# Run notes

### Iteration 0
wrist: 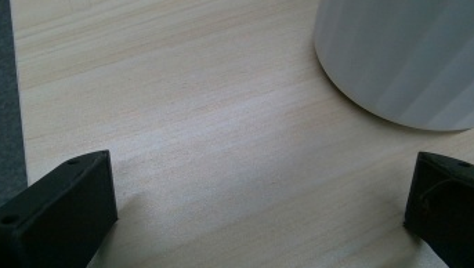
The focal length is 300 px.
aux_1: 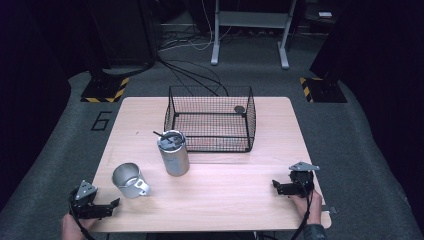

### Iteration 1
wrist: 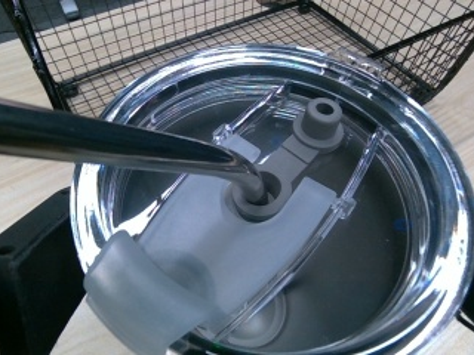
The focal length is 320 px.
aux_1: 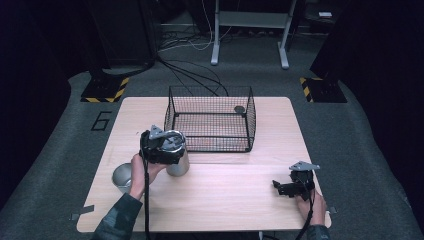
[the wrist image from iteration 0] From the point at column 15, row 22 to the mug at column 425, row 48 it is 169 mm.
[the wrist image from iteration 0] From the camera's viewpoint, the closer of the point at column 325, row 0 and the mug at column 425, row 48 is the mug at column 425, row 48.
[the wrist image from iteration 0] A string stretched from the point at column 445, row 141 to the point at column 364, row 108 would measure 32 mm.
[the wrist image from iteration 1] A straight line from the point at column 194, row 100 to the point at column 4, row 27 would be 1760 mm long.
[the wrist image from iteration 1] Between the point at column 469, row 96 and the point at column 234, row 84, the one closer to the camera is the point at column 234, row 84.
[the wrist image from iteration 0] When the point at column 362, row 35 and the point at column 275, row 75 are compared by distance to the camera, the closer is the point at column 362, row 35.
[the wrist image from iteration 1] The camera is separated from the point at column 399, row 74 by 339 mm.
